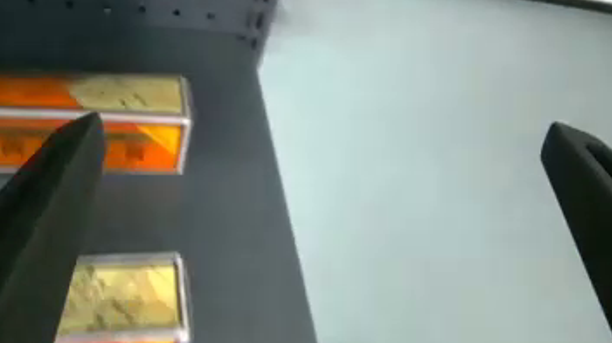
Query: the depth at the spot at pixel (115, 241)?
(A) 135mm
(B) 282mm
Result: B
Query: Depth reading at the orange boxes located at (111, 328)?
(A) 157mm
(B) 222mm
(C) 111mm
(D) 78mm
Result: B
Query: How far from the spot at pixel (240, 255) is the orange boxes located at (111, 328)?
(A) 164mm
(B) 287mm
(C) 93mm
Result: C
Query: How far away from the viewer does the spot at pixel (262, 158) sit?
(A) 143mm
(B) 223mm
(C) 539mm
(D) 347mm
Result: D
